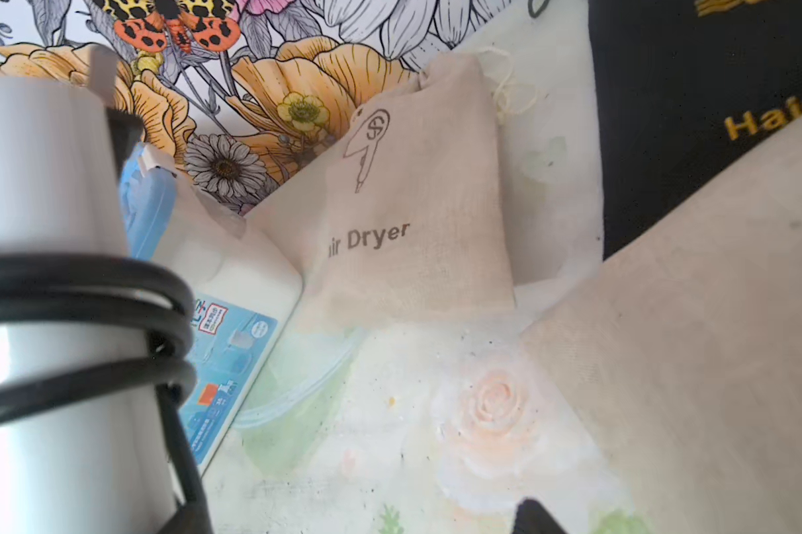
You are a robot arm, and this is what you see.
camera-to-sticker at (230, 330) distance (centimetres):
44
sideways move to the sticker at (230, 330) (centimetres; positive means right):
-12
